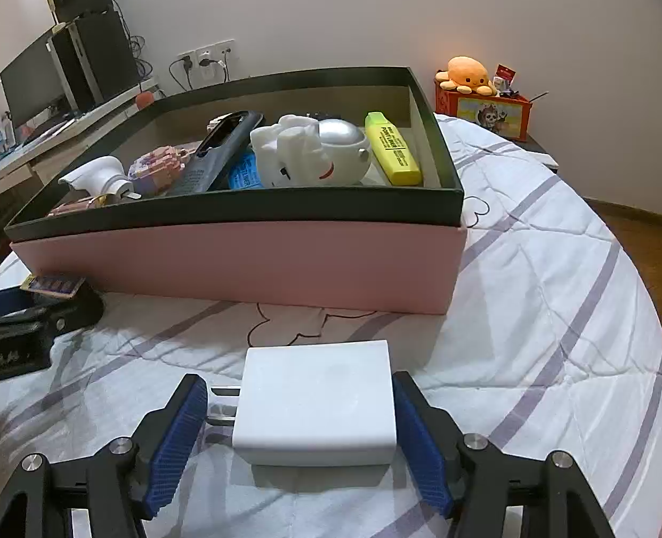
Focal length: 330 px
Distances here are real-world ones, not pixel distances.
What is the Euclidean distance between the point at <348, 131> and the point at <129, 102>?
~119.6 centimeters.
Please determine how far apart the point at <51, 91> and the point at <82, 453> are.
~159.1 centimeters.
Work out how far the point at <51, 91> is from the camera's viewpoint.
~87.8 centimeters.
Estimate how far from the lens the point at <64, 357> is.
~13.2 centimeters.
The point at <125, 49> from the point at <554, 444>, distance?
~150.0 centimeters.
